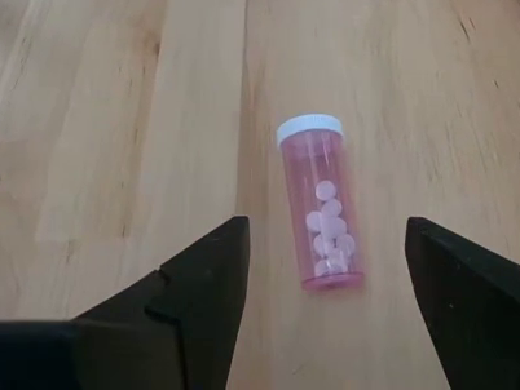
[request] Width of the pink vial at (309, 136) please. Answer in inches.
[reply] approximately 0.9 in
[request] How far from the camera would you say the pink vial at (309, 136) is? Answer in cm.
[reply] approximately 16.2 cm
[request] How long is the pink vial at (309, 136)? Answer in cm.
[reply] approximately 6.4 cm
